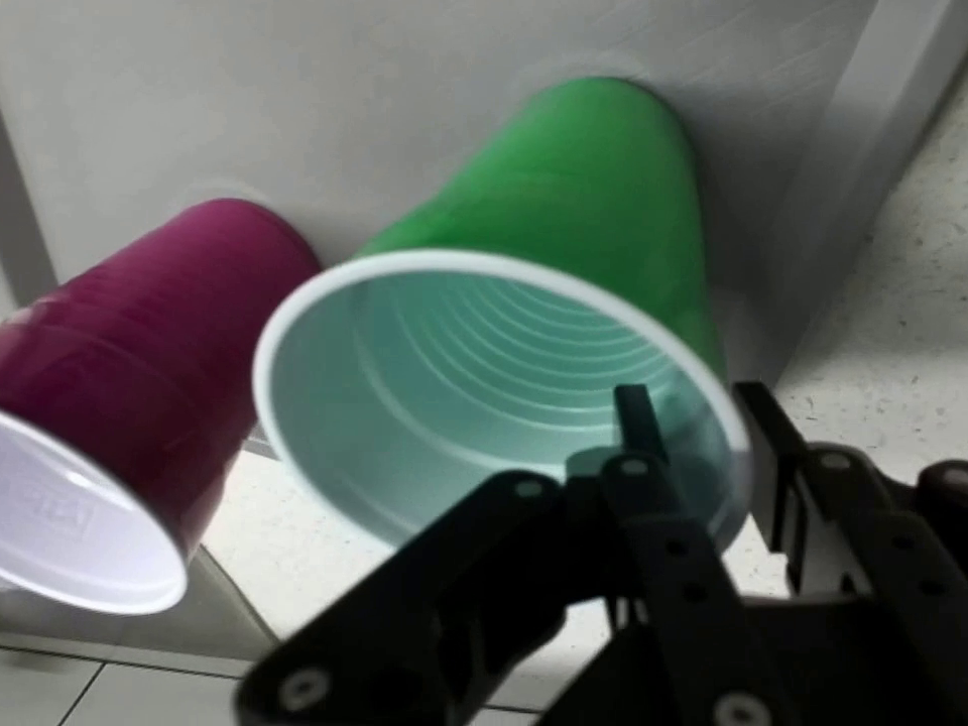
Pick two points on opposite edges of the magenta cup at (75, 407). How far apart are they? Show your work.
True span: about 11.2 cm
Opposite edges: (5, 577), (148, 234)
Span in the image = sqrt((148 - 5)^2 + (577 - 234)^2) = 372 px
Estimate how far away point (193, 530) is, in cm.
19.8
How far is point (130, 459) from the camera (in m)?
0.178
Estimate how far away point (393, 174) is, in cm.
24.1
